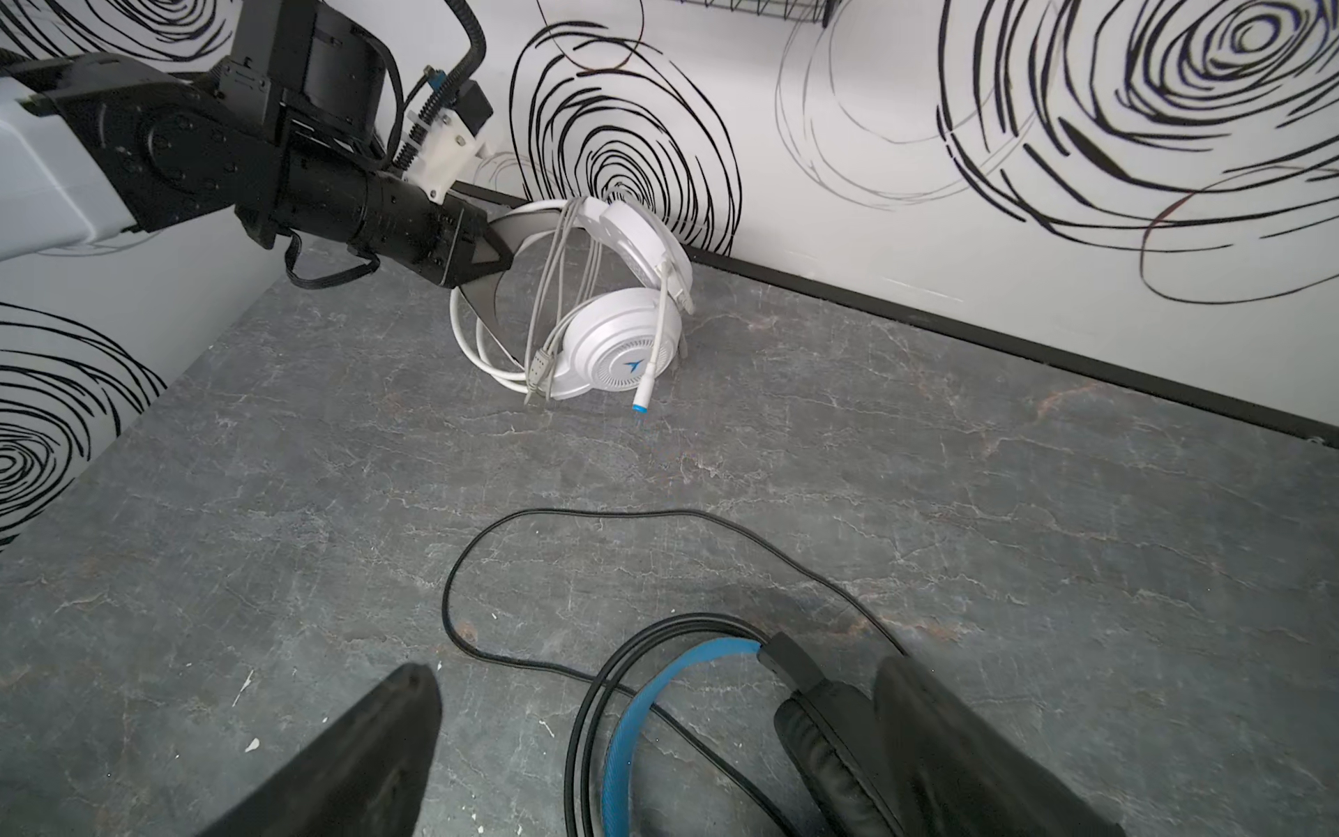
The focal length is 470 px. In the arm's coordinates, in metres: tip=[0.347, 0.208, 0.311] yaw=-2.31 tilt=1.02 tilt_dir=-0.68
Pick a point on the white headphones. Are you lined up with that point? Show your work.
White headphones: at (616, 329)
Spot straight below the gripper: (688, 710)
Gap right in the picture: about -0.038 m
Gap up in the picture: about 0.225 m
Picture right, in the arm's axes = (cos(yaw), sin(yaw)) = (cos(-2.31), sin(-2.31)) = (-0.674, -0.739)
Picture up, in the arm's axes = (-sin(yaw), cos(yaw)) = (0.739, -0.674)
Move = gap right * picture right + gap up * picture up = -0.038 * (-0.674, -0.739) + 0.225 * (0.739, -0.674) = (0.192, -0.124) m
Goal = tip + move = (0.347, 0.208) + (0.192, -0.124) = (0.539, 0.084) m
Length of the move = sqrt(0.192^2 + (-0.124)^2) = 0.229 m
Lined up (within 0.02 m)? 0.229 >= 0.02, so no
